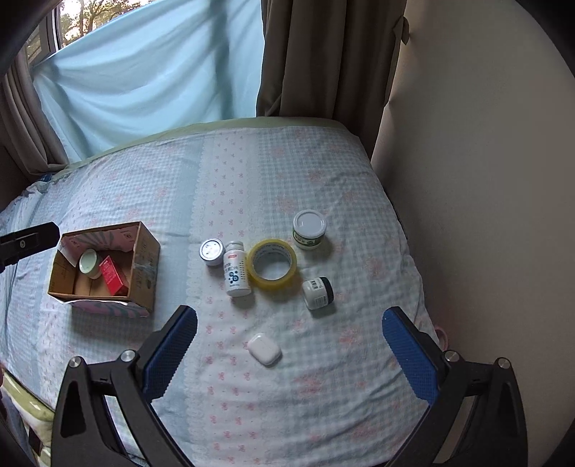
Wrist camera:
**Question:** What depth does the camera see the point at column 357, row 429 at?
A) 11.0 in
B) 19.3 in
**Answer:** A) 11.0 in

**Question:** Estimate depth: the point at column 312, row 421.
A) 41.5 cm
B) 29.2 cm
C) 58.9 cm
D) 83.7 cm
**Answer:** B) 29.2 cm

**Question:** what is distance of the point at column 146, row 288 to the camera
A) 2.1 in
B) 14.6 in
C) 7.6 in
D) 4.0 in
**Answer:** B) 14.6 in

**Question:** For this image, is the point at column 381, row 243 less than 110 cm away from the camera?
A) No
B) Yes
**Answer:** B) Yes

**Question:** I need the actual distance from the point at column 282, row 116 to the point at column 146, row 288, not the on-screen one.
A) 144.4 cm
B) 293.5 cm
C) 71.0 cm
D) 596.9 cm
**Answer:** C) 71.0 cm

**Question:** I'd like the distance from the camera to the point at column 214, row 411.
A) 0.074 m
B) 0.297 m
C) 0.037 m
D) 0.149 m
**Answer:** B) 0.297 m

